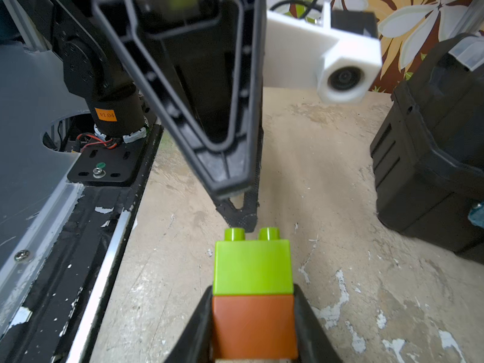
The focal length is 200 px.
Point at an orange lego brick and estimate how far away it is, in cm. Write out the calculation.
Location: (254, 331)
Endpoints: (214, 327), (294, 326)
Size in pixels = sqrt((294 - 214)^2 + (327 - 326)^2) = 80 px
Actual size ≈ 2.9 cm
Distance = focal length * actual size / size in pixels = 200 * 2.9 / 80 = 7.2 cm
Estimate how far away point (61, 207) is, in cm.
22.3
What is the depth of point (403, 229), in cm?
25.5
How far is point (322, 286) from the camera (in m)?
0.210
